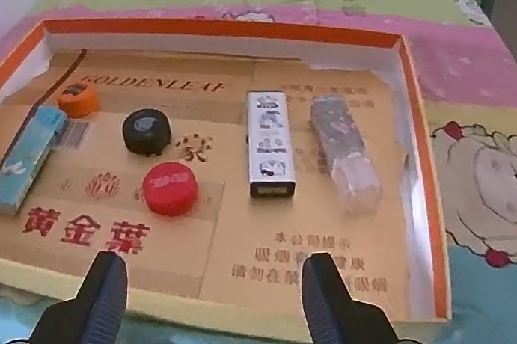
the red cap located at (170,186) width (real)	1.2 inches
